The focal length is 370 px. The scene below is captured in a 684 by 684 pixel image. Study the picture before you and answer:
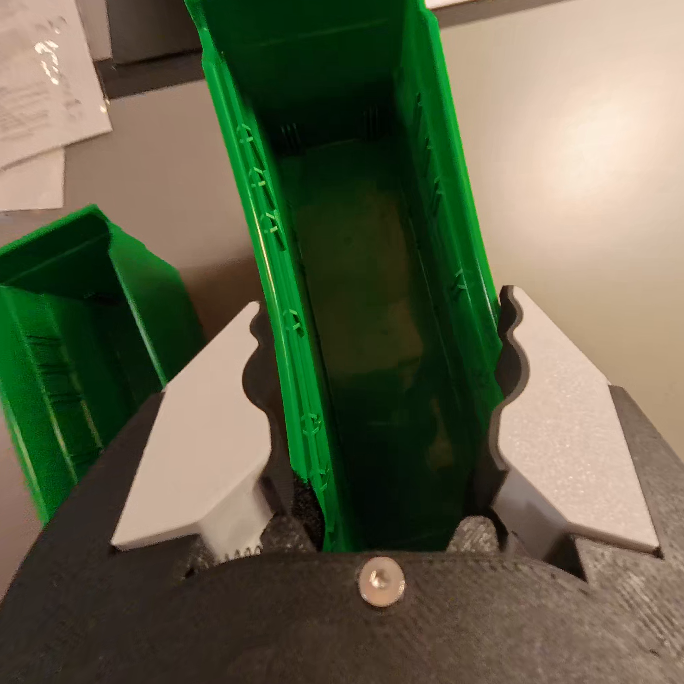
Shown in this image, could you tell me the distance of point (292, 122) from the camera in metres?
0.238

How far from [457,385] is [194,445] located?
16.0 centimetres

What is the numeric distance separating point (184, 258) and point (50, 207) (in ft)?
0.475

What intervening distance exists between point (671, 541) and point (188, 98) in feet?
1.520

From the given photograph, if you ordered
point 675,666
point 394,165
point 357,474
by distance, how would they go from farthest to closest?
point 394,165 > point 357,474 > point 675,666

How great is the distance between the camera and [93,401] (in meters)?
0.316

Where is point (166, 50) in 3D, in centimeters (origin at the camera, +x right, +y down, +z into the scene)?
(-17.1, -29.1, 38.3)

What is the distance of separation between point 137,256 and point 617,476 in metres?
0.312

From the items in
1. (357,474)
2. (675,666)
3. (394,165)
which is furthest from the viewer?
(394,165)

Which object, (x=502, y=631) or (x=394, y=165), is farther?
(x=394, y=165)

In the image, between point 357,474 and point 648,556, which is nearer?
point 648,556

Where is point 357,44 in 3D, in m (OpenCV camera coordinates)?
(0.010, -0.159, 0.194)

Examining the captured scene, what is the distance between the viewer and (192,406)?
88mm

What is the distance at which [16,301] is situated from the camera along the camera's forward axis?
29.8 cm

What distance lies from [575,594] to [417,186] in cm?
20.2

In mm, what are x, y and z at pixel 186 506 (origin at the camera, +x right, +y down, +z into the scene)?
(-26, 28, 68)

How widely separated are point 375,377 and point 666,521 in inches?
6.83

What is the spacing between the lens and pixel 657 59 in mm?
303

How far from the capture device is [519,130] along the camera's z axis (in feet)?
1.049

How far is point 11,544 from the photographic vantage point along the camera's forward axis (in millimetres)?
366

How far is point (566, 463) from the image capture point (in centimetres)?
6.7

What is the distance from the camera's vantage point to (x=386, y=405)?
0.224 meters
